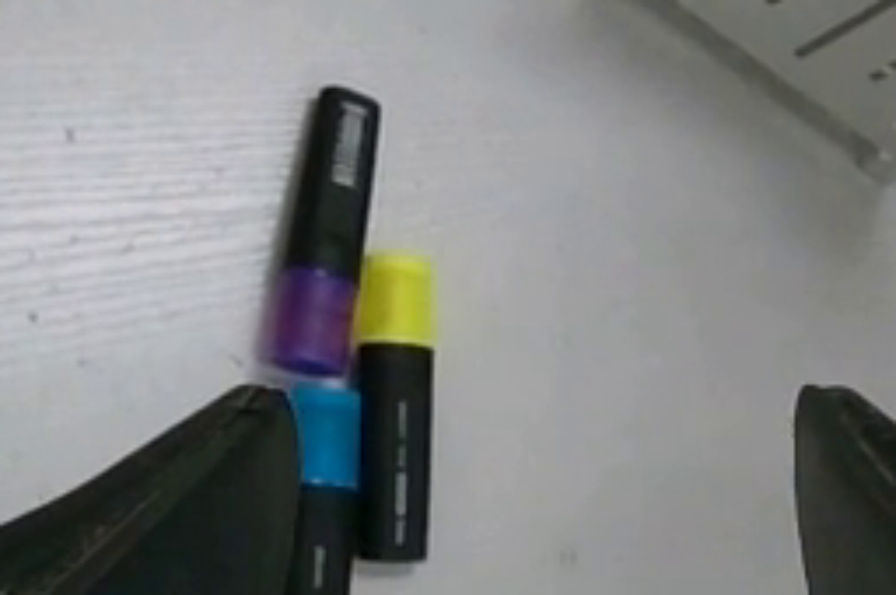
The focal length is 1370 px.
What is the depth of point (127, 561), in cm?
9.6
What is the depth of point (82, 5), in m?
0.452
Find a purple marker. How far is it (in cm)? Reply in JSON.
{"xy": [323, 250], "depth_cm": 46.0}
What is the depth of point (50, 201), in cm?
42.8
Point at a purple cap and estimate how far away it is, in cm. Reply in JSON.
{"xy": [309, 337], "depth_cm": 44.9}
